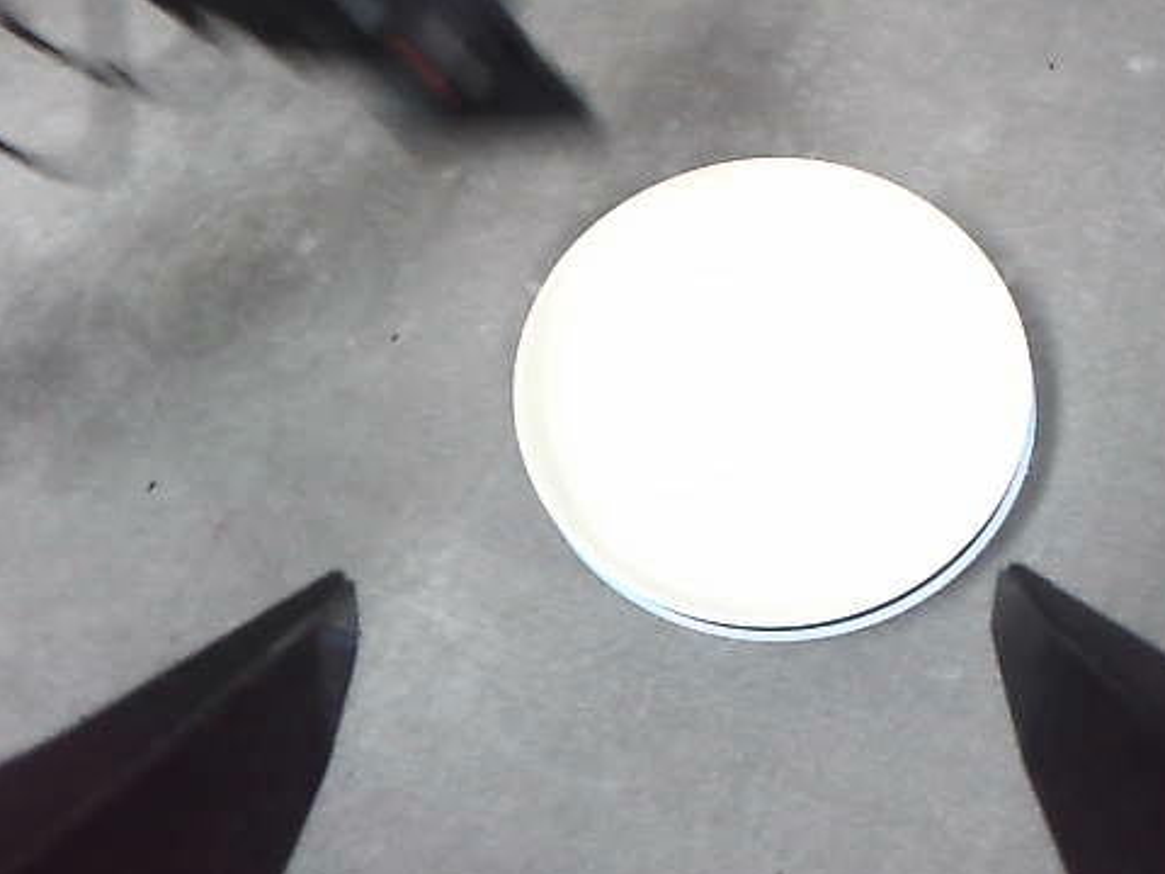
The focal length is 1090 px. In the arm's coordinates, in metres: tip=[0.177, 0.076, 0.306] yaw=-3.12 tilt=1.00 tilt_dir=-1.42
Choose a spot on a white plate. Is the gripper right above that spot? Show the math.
White plate: pixel (777, 370)
Spot straight below the gripper: below the image
Offset right in the image ≈ -0.010 m
Offset up in the image ≈ 0.211 m
Image right, in the arm's axes = (cos(yaw), sin(yaw)) = (cos(-3.12), sin(-3.12)) = (-1.000, -0.022)
Image up, in the arm's axes = (-sin(yaw), cos(yaw)) = (0.022, -1.000)
Move = offset right · image right + offset up · image up = -0.010 · (-1.000, -0.022) + 0.211 · (0.022, -1.000) = (0.015, -0.211) m
New position = tip + move = (0.177, 0.076) + (0.015, -0.211) = (0.192, -0.135) m
Length of the move = √(0.015² + (-0.211)²) = 0.212 m
Lined up (within 0.02 m)? 0.212 ≥ 0.02, so no
